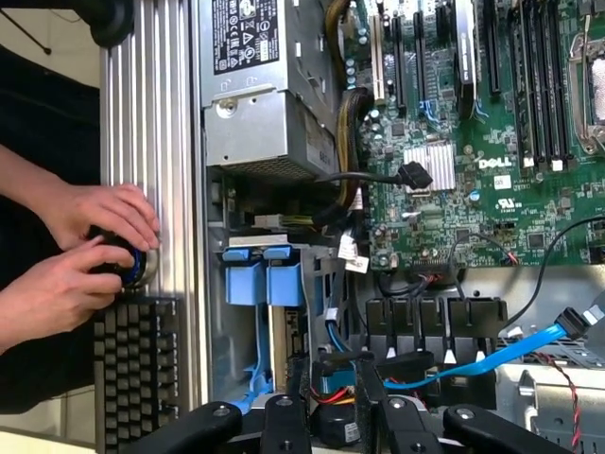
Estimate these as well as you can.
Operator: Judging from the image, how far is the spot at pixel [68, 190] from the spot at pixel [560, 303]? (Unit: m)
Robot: 0.563 m
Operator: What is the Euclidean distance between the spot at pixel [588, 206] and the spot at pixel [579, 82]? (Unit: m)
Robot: 0.106 m
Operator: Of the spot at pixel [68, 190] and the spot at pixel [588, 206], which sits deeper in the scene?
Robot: The spot at pixel [68, 190]
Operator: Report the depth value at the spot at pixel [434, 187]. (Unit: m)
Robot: 0.344 m
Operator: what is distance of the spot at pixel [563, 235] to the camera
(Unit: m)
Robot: 0.314 m
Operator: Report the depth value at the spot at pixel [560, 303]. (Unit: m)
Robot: 0.324 m
